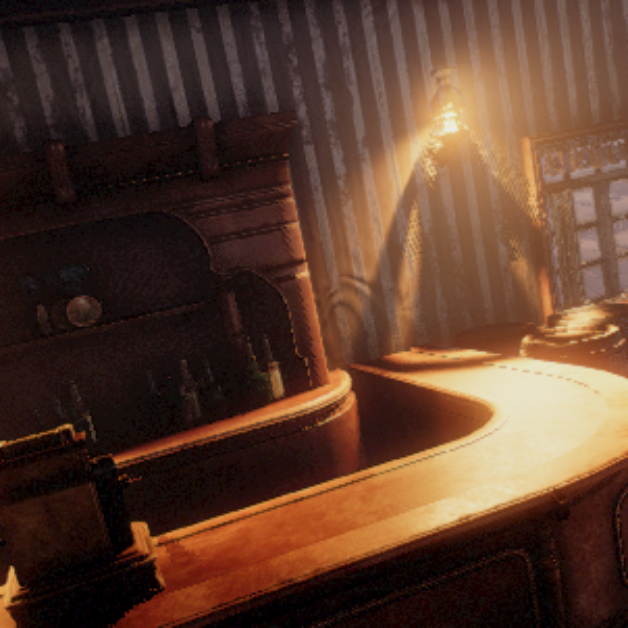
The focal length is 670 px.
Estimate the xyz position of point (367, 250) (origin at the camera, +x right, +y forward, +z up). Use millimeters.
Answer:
(402, 5370, 479)

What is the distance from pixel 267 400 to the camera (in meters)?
4.56

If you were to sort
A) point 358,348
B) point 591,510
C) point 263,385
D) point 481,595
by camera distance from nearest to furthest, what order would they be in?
1. point 481,595
2. point 591,510
3. point 263,385
4. point 358,348

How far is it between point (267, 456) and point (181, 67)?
2785 millimetres

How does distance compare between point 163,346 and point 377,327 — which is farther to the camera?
point 377,327

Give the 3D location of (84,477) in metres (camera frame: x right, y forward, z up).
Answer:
(-0.77, 2.13, -0.55)

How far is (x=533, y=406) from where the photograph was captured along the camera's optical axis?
135 inches

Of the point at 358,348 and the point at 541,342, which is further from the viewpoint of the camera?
the point at 358,348

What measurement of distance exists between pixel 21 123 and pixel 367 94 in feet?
8.34

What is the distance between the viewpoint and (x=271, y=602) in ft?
7.19

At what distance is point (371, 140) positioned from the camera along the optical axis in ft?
17.5

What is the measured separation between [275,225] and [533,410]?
2.17 m

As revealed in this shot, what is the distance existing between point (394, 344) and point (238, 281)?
1417 mm

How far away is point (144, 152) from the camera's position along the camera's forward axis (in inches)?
167

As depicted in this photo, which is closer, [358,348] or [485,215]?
[358,348]

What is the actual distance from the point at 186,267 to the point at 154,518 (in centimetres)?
180

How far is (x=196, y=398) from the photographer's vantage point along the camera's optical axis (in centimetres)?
445

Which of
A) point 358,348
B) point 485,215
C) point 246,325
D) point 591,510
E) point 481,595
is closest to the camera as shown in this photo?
point 481,595

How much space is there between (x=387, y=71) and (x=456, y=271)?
65.4 inches

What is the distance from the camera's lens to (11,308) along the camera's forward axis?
14.4 feet

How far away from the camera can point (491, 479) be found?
103 inches

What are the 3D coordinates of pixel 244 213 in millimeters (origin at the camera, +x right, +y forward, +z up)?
(-488, 4584, 669)

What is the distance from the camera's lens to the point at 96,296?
427 centimetres
